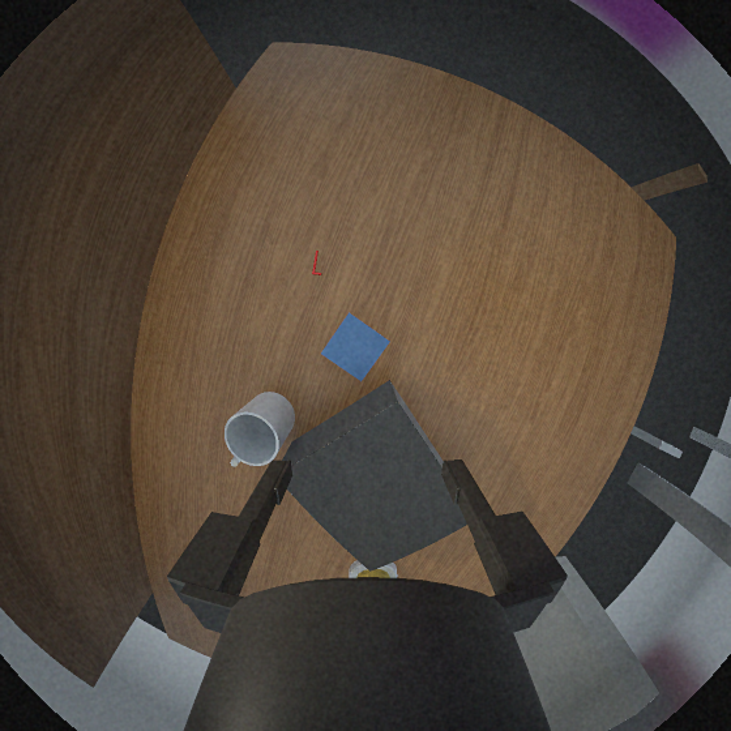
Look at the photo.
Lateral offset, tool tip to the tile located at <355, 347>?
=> left: 1.4 centimeters
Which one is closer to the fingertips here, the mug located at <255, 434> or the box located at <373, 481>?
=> the box
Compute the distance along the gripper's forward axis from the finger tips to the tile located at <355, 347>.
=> 22.4 centimeters
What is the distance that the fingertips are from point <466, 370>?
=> 26.7 centimeters
